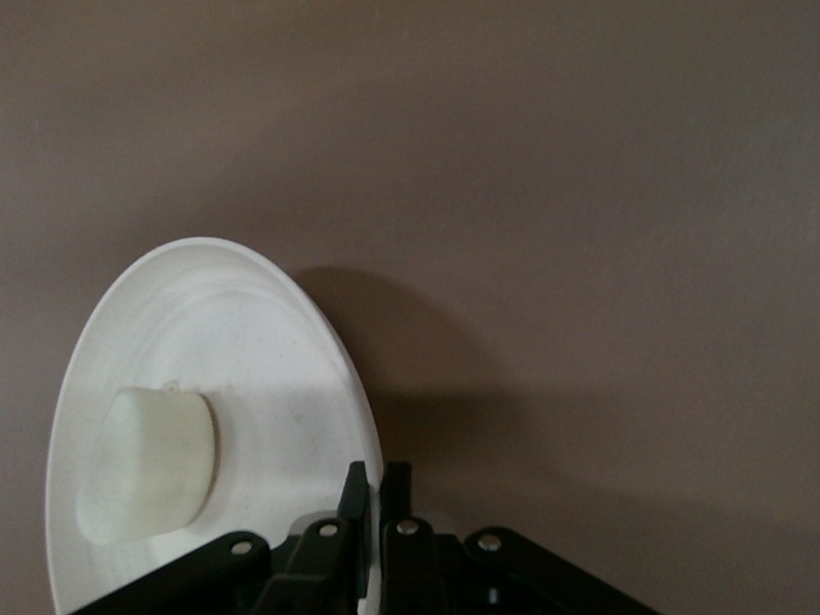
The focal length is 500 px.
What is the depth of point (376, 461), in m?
0.151
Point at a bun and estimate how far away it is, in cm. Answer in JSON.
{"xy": [147, 461], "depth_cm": 19.5}
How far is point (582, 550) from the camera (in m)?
0.185
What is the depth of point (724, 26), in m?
0.169
